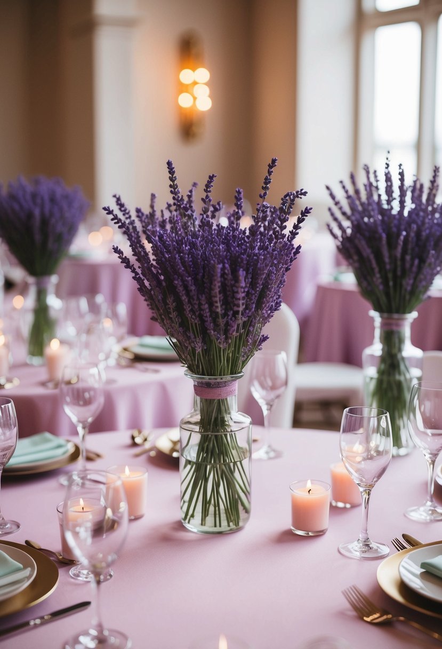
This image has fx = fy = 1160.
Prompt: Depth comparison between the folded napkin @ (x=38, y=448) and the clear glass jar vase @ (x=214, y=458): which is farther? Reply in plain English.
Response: Of the pair the folded napkin @ (x=38, y=448) and the clear glass jar vase @ (x=214, y=458), the one farther out is the folded napkin.

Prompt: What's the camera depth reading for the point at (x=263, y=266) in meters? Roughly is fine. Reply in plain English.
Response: Relative to the camera, the point at (x=263, y=266) sits at a depth of 1.5 meters.

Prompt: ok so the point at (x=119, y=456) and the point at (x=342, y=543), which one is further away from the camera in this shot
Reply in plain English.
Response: Of the point at (x=119, y=456) and the point at (x=342, y=543), the more distant from the viewpoint is the point at (x=119, y=456).

